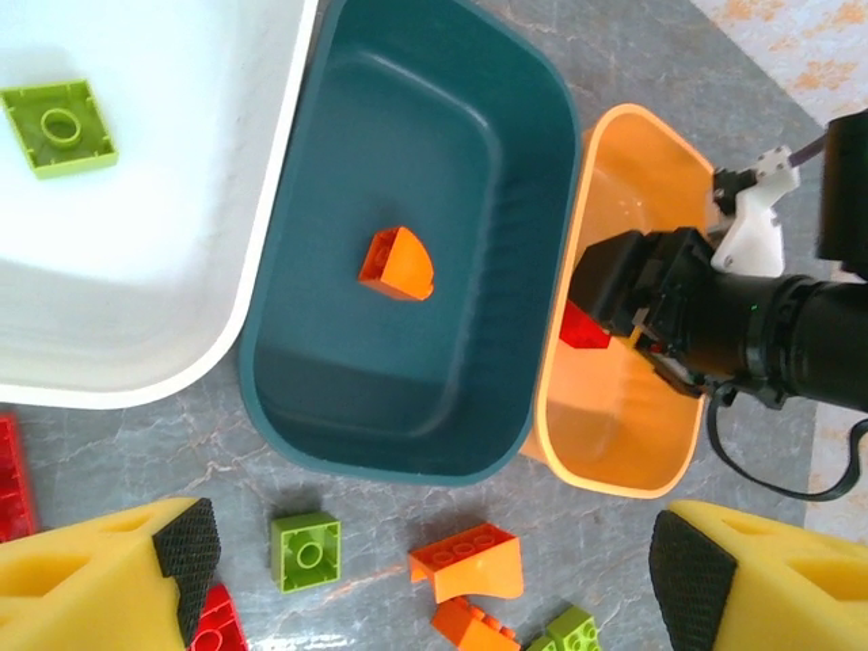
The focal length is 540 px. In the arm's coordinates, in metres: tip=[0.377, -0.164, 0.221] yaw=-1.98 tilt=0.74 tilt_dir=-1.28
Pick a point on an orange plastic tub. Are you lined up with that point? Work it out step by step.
Orange plastic tub: pixel (613, 433)
Spot straight below the gripper: (200, 400)
Error right in the image ≈ 0.300 m
Error up in the image ≈ -0.052 m
Image right, in the arm's axes = (cos(yaw), sin(yaw)) = (cos(-1.98), sin(-1.98)) = (-0.398, -0.917)
Image up, in the arm's axes = (-sin(yaw), cos(yaw)) = (0.917, -0.398)
Move = error right * image right + error up * image up = 0.300 * (-0.398, -0.917) + (-0.052) * (0.917, -0.398) = (-0.167, -0.254) m
Goal = tip + move = (0.377, -0.164) + (-0.167, -0.254) = (0.210, -0.418) m
Length of the move = sqrt((-0.167)^2 + (-0.254)^2) = 0.304 m
Lined up (within 0.02 m)? 0.304 >= 0.02, so no
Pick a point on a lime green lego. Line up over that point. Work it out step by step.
Lime green lego: pixel (58, 125)
Spot straight below the gripper: (200, 400)
Error right in the image ≈ -0.057 m
Error up in the image ≈ 0.121 m
Image right, in the arm's axes = (cos(yaw), sin(yaw)) = (cos(-1.98), sin(-1.98)) = (-0.398, -0.917)
Image up, in the arm's axes = (-sin(yaw), cos(yaw)) = (0.917, -0.398)
Move = error right * image right + error up * image up = -0.057 * (-0.398, -0.917) + 0.121 * (0.917, -0.398) = (0.134, 0.004) m
Goal = tip + move = (0.377, -0.164) + (0.134, 0.004) = (0.511, -0.160) m
Length of the move = sqrt(0.134^2 + 0.004^2) = 0.134 m
Already lined up (within 0.02 m)? 0.134 >= 0.02, so no
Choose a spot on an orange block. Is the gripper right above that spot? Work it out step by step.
Orange block: pixel (478, 562)
Spot straight below the gripper: (200, 400)
Error right in the image ≈ 0.148 m
Error up in the image ≈ -0.107 m
Image right, in the arm's axes = (cos(yaw), sin(yaw)) = (cos(-1.98), sin(-1.98)) = (-0.398, -0.917)
Image up, in the arm's axes = (-sin(yaw), cos(yaw)) = (0.917, -0.398)
Move = error right * image right + error up * image up = 0.148 * (-0.398, -0.917) + (-0.107) * (0.917, -0.398) = (-0.157, -0.093) m
Goal = tip + move = (0.377, -0.164) + (-0.157, -0.093) = (0.220, -0.257) m
Length of the move = sqrt((-0.157)^2 + (-0.093)^2) = 0.182 m
Lined up (within 0.02 m)? 0.182 >= 0.02, so no
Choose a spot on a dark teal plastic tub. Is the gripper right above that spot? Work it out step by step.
Dark teal plastic tub: pixel (438, 128)
Spot straight below the gripper: (200, 400)
Error right in the image ≈ 0.144 m
Error up in the image ≈ 0.161 m
Image right, in the arm's axes = (cos(yaw), sin(yaw)) = (cos(-1.98), sin(-1.98)) = (-0.398, -0.917)
Image up, in the arm's axes = (-sin(yaw), cos(yaw)) = (0.917, -0.398)
Move = error right * image right + error up * image up = 0.144 * (-0.398, -0.917) + 0.161 * (0.917, -0.398) = (0.090, -0.196) m
Goal = tip + move = (0.377, -0.164) + (0.090, -0.196) = (0.467, -0.360) m
Length of the move = sqrt(0.090^2 + (-0.196)^2) = 0.216 m
Lined up (within 0.02 m)? 0.216 >= 0.02, so no
